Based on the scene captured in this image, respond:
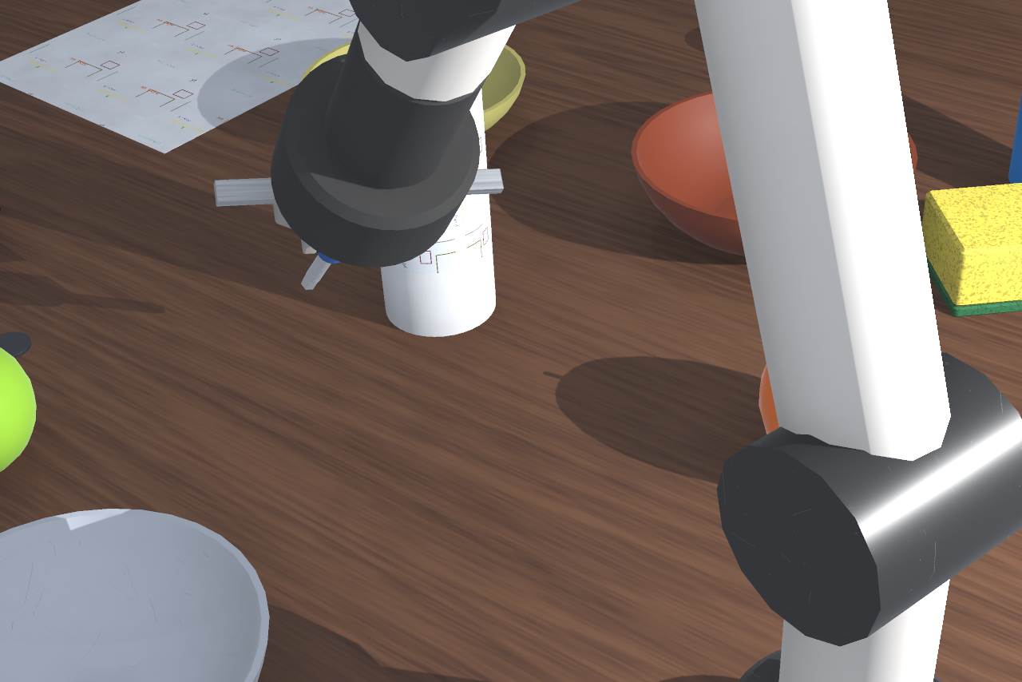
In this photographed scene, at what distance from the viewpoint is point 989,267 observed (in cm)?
78.0

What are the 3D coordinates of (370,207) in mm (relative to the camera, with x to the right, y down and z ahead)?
(-57, -54, 615)

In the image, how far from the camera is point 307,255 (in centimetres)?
87.8

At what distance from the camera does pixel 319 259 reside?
74.2cm

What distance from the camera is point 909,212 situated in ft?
1.41

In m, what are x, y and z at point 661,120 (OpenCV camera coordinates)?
(0.088, -0.129, 0.893)

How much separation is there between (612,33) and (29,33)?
1.433ft

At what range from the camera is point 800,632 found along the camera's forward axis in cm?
49.8

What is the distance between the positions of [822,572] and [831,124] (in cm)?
13.5

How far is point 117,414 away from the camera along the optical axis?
2.513 feet

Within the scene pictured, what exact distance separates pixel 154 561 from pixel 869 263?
0.34 meters

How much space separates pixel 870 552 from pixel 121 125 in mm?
718

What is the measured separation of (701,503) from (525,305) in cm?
18.1

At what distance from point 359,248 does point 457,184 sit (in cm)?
4.9

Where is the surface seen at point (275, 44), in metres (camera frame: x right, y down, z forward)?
(-0.171, -0.215, 1.111)

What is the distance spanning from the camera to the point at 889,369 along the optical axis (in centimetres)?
43.7

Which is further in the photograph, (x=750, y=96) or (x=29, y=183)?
(x=29, y=183)

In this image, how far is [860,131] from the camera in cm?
41.2

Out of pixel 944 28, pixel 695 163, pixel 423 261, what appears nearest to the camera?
pixel 423 261

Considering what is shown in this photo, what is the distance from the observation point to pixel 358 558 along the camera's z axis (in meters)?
0.67

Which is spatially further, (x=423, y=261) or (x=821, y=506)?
(x=423, y=261)

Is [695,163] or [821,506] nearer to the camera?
[821,506]

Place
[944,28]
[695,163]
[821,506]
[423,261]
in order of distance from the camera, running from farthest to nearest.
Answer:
[944,28] > [695,163] > [423,261] > [821,506]
